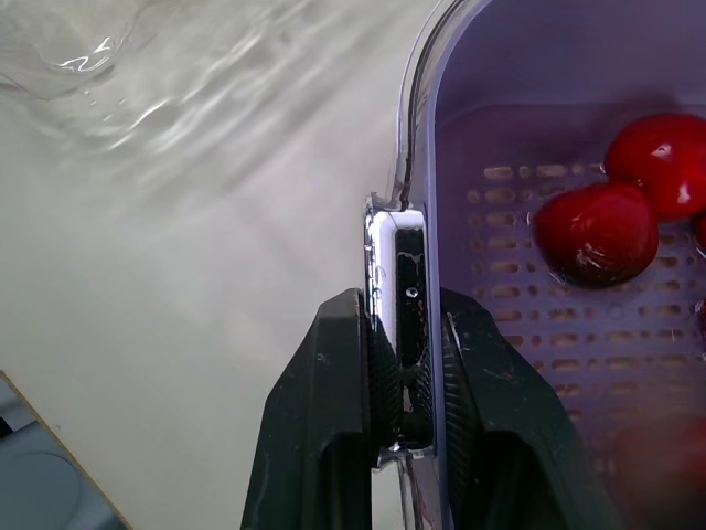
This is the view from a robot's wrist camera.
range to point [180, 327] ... 5.8 inches
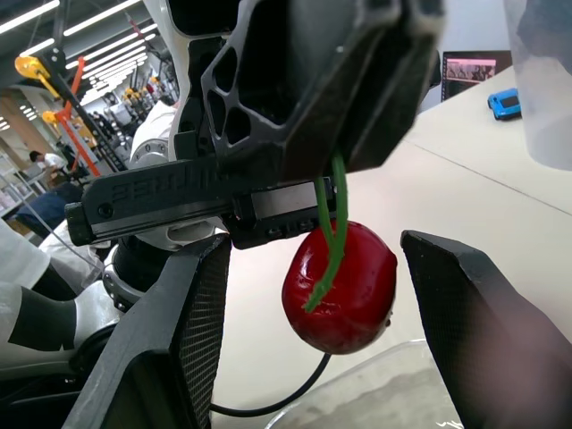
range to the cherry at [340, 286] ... 3.2 inches
